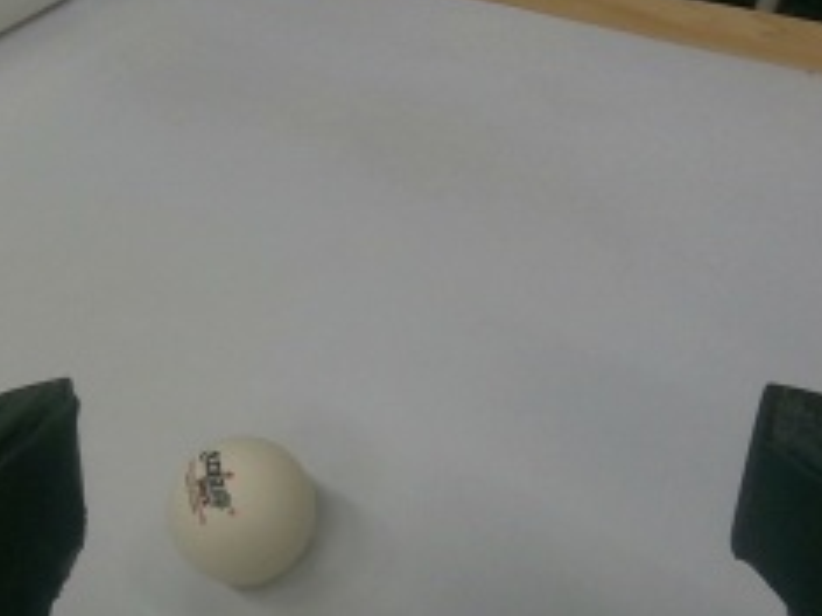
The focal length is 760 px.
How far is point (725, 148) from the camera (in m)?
0.330
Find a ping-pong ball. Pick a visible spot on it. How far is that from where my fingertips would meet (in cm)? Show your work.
Where the fingertips would meet: at (391, 421), depth ≈ 11.2 cm
Ping-pong ball: at (243, 512), depth ≈ 19.1 cm
Ahead = object depth - fingertip depth = 19.1 - 11.2 = 7.9 cm
Right of the fingertips ≈ -3.1 cm
Down from the fingertips ≈ 2.7 cm
Distance = sqrt(ahead^2 + right^2 + down^2) = sqrt(7.9^2 + (-3.1)^2 + 2.7^2) = 8.9 cm
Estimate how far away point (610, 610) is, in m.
0.204
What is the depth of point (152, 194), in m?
0.344
